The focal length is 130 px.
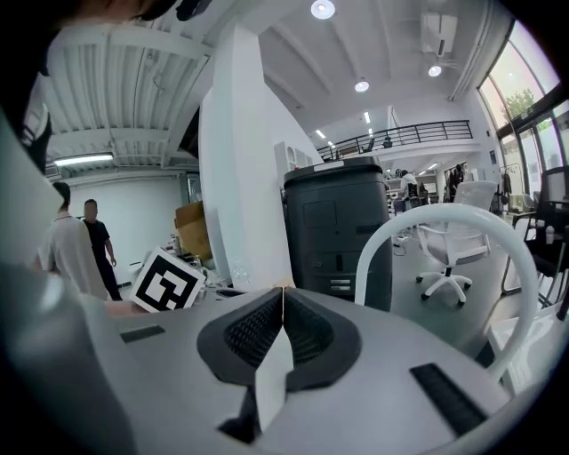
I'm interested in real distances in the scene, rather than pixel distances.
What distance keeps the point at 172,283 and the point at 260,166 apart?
0.540m

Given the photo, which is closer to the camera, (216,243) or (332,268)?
(332,268)

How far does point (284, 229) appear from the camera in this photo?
0.658 meters

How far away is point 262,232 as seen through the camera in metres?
0.541

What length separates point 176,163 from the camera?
2.481 m

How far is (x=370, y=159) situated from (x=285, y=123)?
2394 mm

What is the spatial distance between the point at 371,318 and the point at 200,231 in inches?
63.41

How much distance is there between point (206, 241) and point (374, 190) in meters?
1.581

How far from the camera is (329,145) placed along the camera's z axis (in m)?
5.297

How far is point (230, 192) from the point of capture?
1.601 ft

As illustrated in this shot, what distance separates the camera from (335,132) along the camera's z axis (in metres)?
4.939

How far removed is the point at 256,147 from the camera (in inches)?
20.81

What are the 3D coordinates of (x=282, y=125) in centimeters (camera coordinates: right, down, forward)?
(-5.3, -173.5, 204.7)

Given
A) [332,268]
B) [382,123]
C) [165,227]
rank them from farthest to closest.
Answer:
[382,123] → [165,227] → [332,268]

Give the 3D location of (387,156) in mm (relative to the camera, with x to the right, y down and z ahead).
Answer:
(3826, -2544, 4015)

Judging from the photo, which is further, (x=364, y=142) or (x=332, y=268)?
(x=364, y=142)

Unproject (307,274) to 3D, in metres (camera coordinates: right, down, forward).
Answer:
(0.116, 0.263, 0.681)

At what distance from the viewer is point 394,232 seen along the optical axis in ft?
0.374

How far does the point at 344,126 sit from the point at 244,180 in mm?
6307

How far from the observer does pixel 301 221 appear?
65.5cm

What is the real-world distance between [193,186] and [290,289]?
92.52 inches

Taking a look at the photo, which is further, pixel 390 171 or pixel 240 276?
pixel 390 171

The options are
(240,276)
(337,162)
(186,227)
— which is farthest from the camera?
(186,227)
